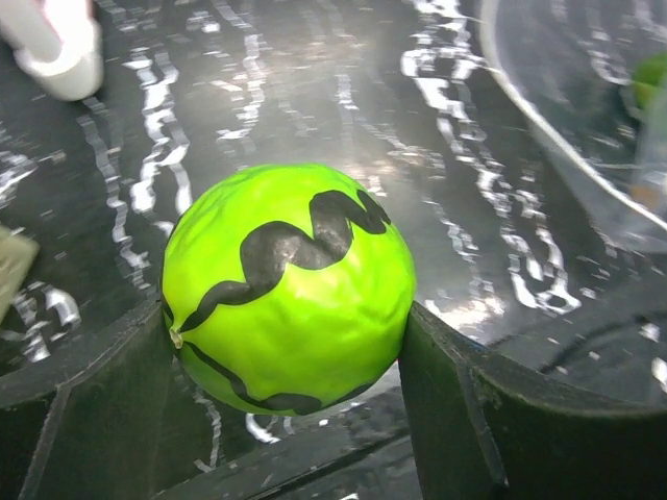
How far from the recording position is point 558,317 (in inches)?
13.14

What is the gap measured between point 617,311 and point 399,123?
0.208m

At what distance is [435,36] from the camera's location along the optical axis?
1.117 feet

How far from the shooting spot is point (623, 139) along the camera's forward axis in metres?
0.355

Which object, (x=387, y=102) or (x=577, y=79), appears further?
(x=577, y=79)

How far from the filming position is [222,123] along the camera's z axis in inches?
12.16

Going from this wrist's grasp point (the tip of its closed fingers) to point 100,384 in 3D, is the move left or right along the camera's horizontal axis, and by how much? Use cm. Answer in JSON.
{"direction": "left", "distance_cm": 2.9}

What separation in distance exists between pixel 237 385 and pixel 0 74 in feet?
1.015

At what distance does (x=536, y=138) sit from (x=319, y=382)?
0.978ft

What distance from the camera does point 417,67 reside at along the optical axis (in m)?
0.336

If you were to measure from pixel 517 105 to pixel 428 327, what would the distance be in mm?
283

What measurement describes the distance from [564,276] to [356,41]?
22.6cm

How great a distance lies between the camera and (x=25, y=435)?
2.30 inches

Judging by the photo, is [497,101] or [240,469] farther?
[497,101]

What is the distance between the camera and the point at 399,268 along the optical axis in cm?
12.5

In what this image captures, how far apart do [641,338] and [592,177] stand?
0.398ft

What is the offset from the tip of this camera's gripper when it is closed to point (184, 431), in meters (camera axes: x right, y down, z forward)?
(-0.080, 0.099, 0.134)

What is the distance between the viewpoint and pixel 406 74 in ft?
1.096

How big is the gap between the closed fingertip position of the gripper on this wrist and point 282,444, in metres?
0.182

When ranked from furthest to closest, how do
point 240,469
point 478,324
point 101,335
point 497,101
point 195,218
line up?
point 497,101
point 478,324
point 240,469
point 195,218
point 101,335

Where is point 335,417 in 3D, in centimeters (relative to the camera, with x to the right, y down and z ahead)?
(0.1, 11.2, 30.2)

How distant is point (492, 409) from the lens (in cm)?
7.9

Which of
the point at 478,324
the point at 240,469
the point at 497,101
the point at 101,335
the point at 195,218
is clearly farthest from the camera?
the point at 497,101

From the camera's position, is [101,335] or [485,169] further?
[485,169]

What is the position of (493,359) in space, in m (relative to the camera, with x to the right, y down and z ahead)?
(0.033, 0.023, 0.096)

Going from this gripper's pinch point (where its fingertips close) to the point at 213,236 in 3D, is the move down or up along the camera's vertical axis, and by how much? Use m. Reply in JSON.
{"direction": "up", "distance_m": 0.023}

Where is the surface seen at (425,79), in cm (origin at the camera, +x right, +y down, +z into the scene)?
(6.6, -12.4, 33.6)
